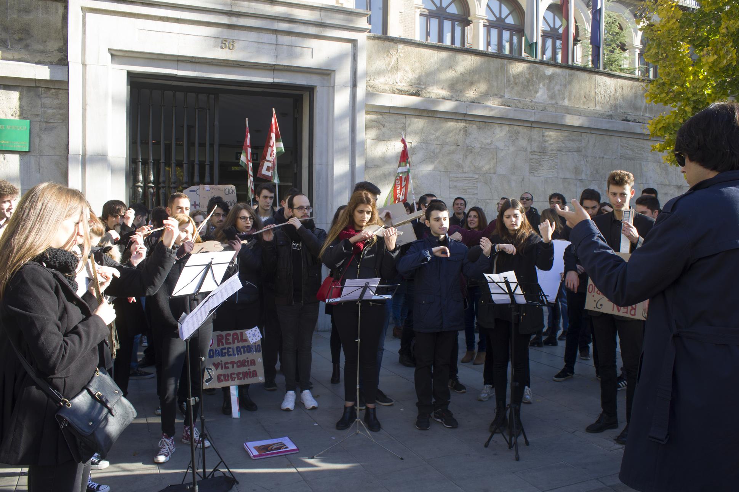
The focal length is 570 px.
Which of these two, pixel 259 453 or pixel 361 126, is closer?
pixel 259 453

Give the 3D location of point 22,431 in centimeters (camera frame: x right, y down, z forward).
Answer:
(-143, 77, 236)

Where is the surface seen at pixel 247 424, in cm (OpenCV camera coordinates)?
(-110, 162, 517)

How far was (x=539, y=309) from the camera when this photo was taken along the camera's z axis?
4.97 m

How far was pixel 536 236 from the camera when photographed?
539 cm

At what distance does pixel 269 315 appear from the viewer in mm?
6212

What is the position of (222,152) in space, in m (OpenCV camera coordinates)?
(-4.10, -2.62, 15.88)

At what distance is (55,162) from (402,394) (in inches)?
219

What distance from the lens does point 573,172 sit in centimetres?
1087

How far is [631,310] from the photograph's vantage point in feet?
15.4

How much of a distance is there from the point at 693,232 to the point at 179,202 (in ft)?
16.1

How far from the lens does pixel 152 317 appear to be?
4.57 metres

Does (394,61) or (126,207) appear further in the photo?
(394,61)

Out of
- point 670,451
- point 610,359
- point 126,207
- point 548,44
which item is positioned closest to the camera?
point 670,451

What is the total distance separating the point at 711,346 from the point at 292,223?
159 inches

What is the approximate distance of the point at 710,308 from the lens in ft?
6.68

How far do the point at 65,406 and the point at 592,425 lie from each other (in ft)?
13.9

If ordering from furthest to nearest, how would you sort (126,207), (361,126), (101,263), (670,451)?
(361,126) → (126,207) → (101,263) → (670,451)

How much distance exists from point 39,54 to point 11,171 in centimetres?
161

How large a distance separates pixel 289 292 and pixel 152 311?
1477 millimetres

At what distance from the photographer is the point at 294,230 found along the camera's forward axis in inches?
225

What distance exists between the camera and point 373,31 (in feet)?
53.7

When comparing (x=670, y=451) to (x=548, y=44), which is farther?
(x=548, y=44)
